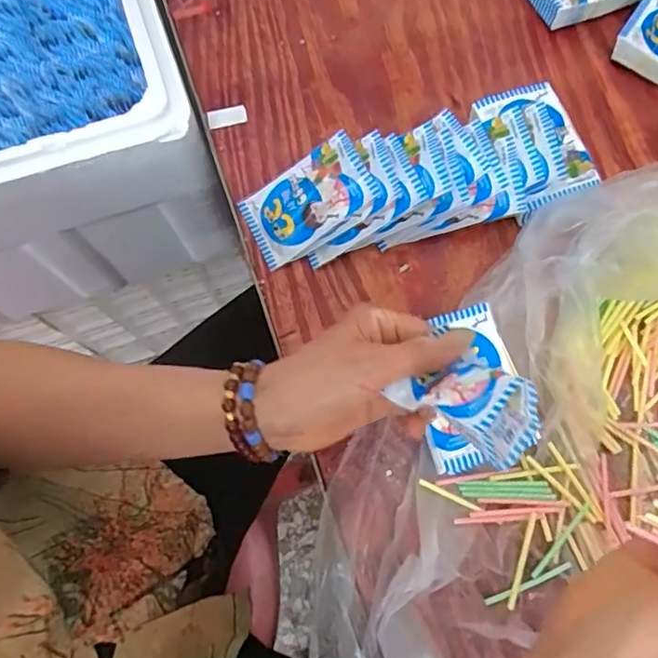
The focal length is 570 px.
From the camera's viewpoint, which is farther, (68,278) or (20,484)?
(68,278)

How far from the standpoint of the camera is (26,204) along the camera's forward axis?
48.1cm

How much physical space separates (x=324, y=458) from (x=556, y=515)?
163 millimetres

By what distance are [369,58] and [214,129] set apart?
0.496 ft

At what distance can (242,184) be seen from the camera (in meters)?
0.473

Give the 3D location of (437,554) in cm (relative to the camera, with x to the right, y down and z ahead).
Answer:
(7.0, 14.4, 36.6)

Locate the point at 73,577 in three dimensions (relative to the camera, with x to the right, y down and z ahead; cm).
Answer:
(-15.5, 15.2, 37.1)

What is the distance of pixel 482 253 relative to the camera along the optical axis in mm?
439

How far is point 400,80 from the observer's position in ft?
1.608

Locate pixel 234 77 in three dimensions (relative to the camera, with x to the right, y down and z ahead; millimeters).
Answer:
(-81, -218, 496)

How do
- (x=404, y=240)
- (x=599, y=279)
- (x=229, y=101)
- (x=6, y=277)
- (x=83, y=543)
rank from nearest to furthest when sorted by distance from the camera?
(x=599, y=279) → (x=83, y=543) → (x=404, y=240) → (x=229, y=101) → (x=6, y=277)

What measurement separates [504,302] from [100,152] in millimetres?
336

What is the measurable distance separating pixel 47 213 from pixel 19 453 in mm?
234

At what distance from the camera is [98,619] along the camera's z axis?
362 millimetres

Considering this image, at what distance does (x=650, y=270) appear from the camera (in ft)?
1.117

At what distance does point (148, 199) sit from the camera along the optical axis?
53.0 cm

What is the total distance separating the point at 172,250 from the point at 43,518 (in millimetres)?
312

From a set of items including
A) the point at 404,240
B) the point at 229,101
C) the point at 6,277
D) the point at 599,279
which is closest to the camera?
the point at 599,279

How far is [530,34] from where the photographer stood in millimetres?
502

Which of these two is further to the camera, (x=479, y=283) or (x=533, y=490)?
(x=479, y=283)

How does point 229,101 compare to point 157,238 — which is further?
point 157,238

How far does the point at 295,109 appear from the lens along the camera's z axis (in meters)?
0.492

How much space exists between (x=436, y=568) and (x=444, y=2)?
1.596 ft
